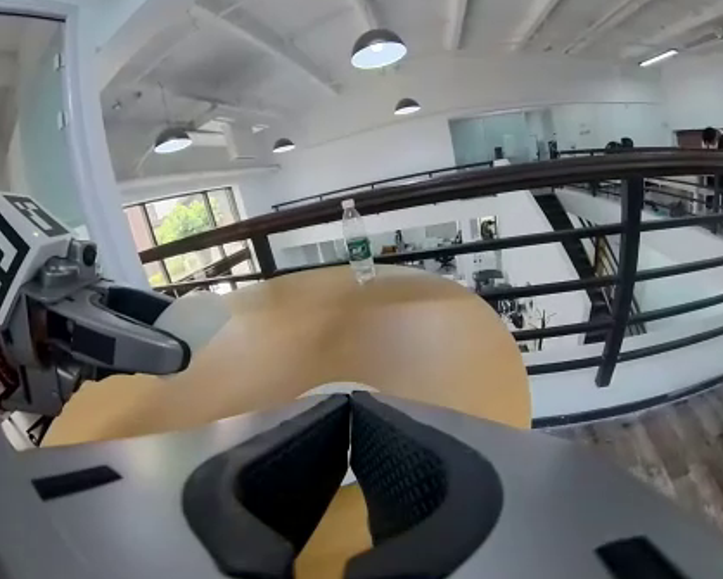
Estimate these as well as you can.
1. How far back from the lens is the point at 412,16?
303 centimetres
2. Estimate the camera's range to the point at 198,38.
229 centimetres
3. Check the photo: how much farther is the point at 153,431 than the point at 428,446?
26 centimetres
